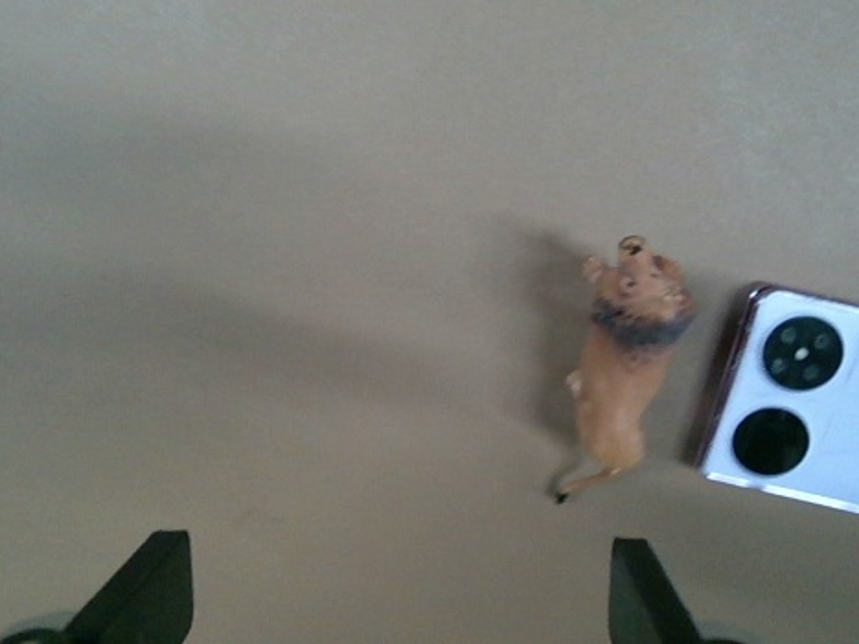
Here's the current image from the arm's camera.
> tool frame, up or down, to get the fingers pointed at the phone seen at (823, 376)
up
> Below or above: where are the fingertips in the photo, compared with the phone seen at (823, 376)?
below
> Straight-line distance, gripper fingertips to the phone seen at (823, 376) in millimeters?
206 mm
